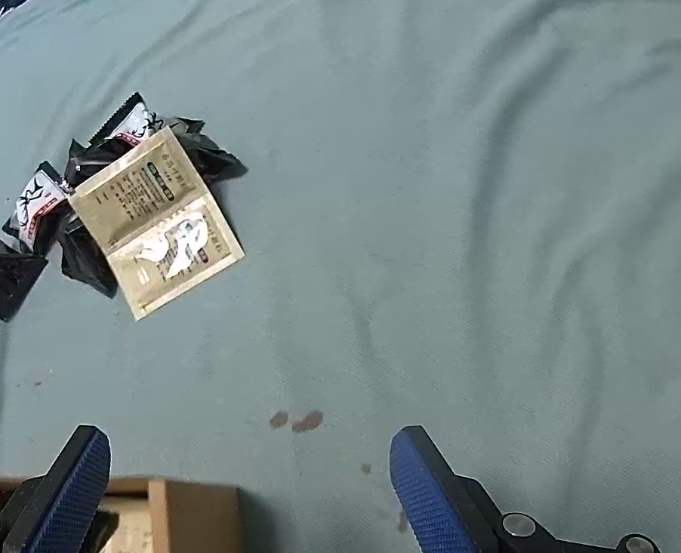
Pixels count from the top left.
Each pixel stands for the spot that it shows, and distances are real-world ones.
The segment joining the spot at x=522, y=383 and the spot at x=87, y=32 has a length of 60 cm.
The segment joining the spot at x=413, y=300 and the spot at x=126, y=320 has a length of 17 cm.
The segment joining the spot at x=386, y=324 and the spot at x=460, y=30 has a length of 24 cm.
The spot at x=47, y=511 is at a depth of 6 cm.
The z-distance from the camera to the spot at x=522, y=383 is 20 cm.
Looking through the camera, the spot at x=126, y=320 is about 26 cm away.
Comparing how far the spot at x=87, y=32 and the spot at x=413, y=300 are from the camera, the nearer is the spot at x=413, y=300.
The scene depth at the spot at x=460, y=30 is 31 cm.
